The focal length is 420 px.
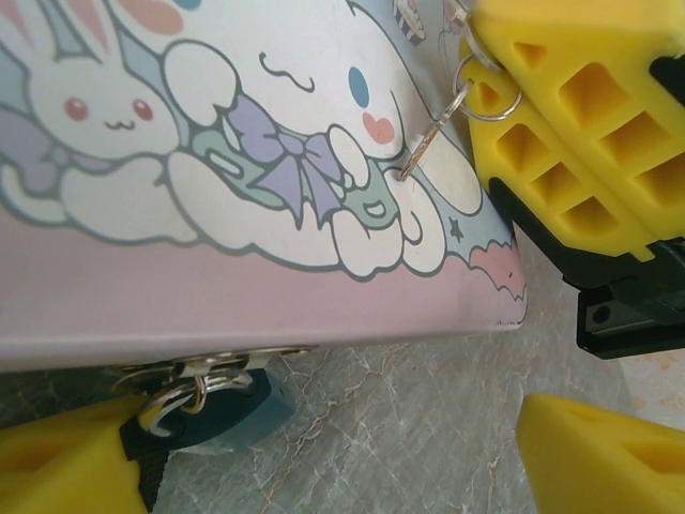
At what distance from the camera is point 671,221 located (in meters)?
0.085

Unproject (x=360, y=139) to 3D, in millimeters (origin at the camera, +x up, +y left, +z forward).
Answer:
(20, -4, 72)

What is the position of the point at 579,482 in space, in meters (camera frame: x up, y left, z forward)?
(-0.039, -0.042, 0.072)

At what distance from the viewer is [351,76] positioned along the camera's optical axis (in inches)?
2.95

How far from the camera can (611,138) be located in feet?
0.278

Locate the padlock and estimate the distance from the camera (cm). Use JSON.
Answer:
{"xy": [230, 421], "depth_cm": 7.9}

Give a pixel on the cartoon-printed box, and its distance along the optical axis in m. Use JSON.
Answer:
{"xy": [269, 290], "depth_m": 0.049}

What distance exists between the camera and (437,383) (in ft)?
0.676

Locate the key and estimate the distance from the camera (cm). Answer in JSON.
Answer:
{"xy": [430, 131], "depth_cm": 8.8}

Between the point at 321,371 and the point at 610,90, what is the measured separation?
11.9 centimetres

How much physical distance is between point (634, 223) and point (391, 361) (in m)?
0.116

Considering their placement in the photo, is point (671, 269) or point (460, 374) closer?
point (671, 269)

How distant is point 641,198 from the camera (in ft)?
0.281

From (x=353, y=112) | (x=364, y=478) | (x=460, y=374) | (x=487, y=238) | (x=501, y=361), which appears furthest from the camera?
(x=501, y=361)

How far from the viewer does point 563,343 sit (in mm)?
365

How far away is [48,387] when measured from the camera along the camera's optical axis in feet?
0.306

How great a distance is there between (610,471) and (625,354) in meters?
0.081

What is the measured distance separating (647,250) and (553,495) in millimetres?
56

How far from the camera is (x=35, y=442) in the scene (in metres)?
0.071

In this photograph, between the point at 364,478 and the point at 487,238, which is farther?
the point at 364,478
